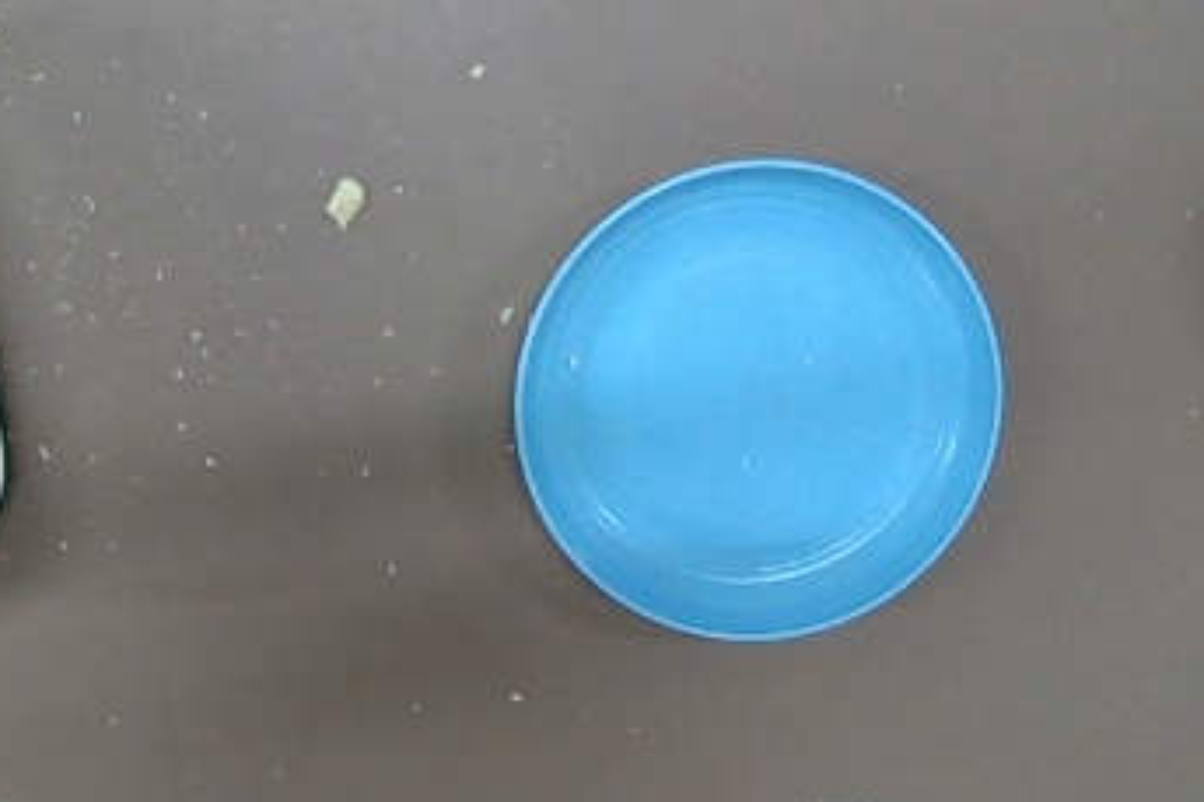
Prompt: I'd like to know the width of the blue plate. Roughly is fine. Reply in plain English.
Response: 0.20 meters, roughly.

